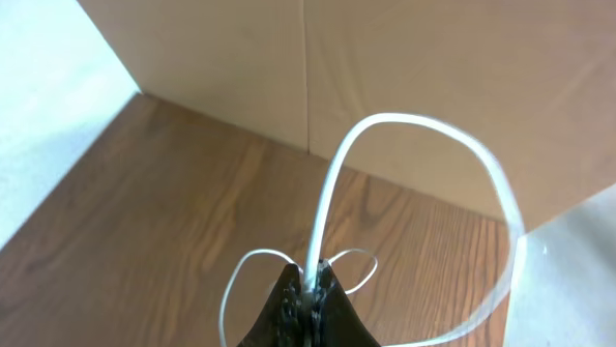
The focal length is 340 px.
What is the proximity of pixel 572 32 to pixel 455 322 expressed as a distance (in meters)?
0.40

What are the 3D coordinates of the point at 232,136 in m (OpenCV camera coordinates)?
(-0.151, -0.074, 0.666)

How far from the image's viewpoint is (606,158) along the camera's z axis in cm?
39.4

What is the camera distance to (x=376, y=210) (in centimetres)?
58.7

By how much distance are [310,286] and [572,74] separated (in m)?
0.37

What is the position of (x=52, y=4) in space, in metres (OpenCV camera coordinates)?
(-0.398, -0.263, 0.508)

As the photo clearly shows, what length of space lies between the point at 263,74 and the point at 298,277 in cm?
46.1

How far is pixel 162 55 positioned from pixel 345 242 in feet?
1.47

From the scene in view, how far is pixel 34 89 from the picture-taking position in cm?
52.4

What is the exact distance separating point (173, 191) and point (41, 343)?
29.9cm

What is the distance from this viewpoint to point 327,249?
55.8 centimetres

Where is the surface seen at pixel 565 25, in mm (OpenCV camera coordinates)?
(219, -126, 289)

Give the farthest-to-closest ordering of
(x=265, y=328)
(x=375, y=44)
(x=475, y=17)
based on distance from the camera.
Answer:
1. (x=375, y=44)
2. (x=475, y=17)
3. (x=265, y=328)

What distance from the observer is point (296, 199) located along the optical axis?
0.60 m

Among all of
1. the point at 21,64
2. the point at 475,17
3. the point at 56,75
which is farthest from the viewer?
the point at 56,75

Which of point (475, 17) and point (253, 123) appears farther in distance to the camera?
point (253, 123)

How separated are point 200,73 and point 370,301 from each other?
1.535 ft

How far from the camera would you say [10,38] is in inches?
18.55

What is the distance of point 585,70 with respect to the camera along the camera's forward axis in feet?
1.04

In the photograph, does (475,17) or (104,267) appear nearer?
(475,17)

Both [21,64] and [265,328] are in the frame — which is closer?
[265,328]

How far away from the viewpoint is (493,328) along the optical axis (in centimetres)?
49.7

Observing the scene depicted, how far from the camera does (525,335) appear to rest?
0.55 m
